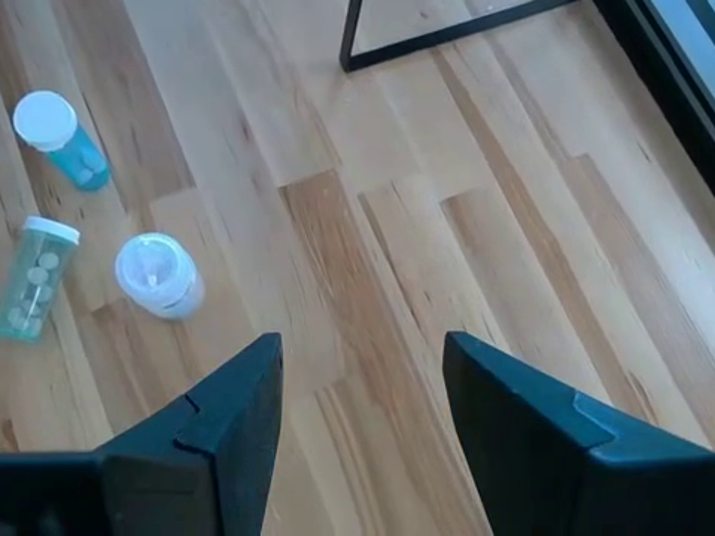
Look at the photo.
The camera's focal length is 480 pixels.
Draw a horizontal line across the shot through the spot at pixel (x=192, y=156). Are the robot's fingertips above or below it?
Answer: In the shot, the robot's fingertips are below the spot at pixel (x=192, y=156).
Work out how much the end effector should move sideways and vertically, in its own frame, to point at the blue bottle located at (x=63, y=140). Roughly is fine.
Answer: It's 14 cm left and 3 cm up.
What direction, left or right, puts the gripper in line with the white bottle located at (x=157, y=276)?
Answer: Left, judging by the image.
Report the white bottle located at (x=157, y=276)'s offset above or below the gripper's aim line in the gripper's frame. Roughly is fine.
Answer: It's 2 cm down.
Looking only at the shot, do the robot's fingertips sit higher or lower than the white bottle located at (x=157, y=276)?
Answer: In the shot, the robot's fingertips appear lower than the white bottle located at (x=157, y=276).
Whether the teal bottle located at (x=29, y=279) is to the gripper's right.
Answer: No.
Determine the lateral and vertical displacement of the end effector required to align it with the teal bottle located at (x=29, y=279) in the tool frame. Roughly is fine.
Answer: Move the gripper 17 cm left and 4 cm down.
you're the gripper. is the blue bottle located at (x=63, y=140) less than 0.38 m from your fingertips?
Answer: Yes.
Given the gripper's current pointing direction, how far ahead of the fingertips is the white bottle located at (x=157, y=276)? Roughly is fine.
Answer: 10 cm along the approach axis.
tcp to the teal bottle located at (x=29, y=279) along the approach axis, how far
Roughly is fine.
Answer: Around 14 cm to go.
